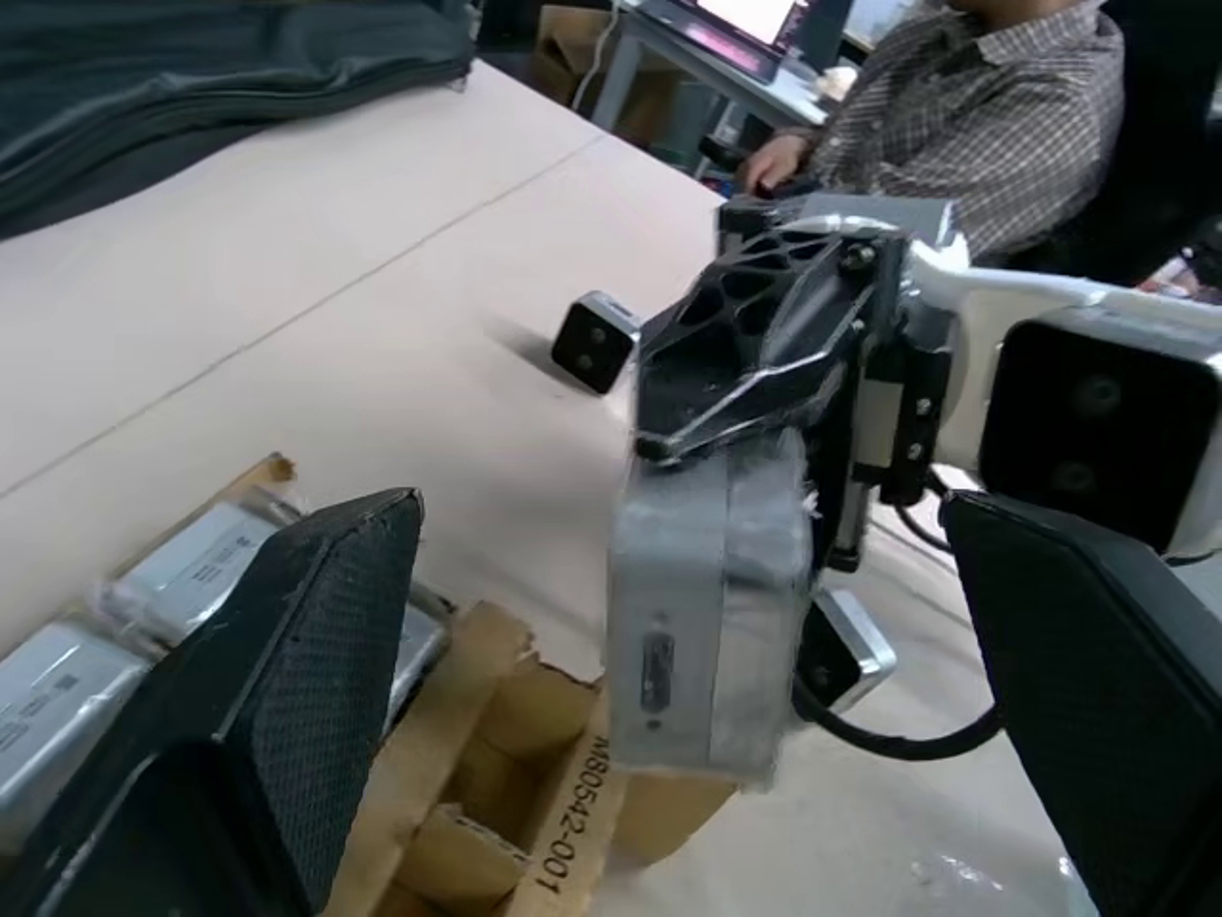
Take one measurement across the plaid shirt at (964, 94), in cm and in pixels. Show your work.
Physical size ≈ 36.3 cm
Opposite edges: (873, 53), (1107, 160)
Size in pixels = sqrt((1107 - 873)^2 + (160 - 53)^2) = 257 px
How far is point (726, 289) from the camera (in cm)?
11.0
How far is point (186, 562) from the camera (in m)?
0.18
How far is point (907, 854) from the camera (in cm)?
26.0
